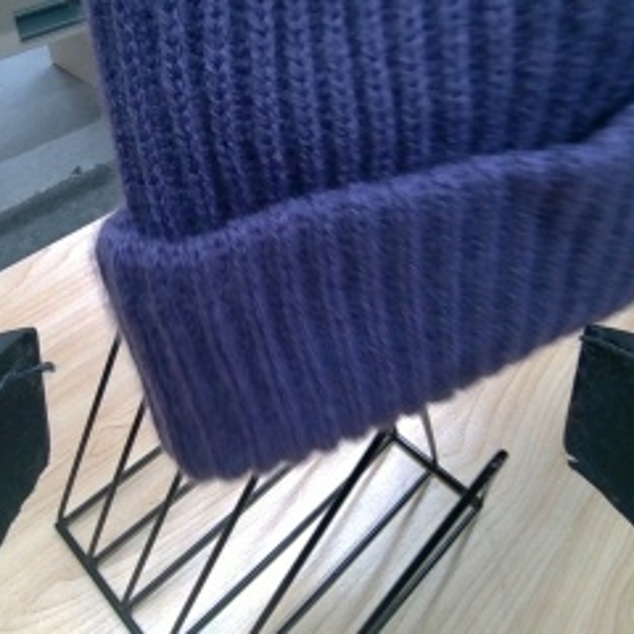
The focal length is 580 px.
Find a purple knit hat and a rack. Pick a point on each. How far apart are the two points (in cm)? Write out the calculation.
Purple knit hat: pixel (426, 173), depth ≈ 8.4 cm
Rack: pixel (138, 492), depth ≈ 34.0 cm
Offset across the image ≈ 15.4 cm
Depth offset = 34.0 − 8.4 = 25.6 cm
Total distance = √(offset across the image² + depth offset²) = √(15.4² + 25.6²) = 29.9 cm
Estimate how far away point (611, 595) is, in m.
0.308
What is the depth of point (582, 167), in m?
0.083
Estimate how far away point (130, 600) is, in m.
0.299
